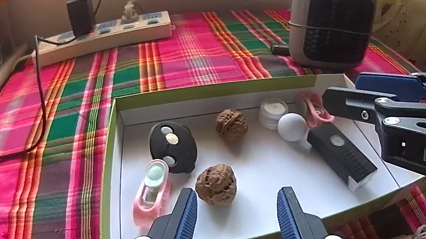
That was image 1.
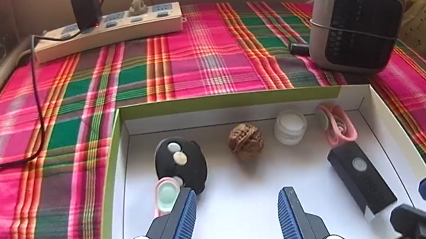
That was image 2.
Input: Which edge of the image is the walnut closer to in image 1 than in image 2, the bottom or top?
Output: bottom
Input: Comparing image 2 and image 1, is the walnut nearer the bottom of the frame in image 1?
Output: yes
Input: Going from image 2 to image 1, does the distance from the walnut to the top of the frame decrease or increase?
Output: increase
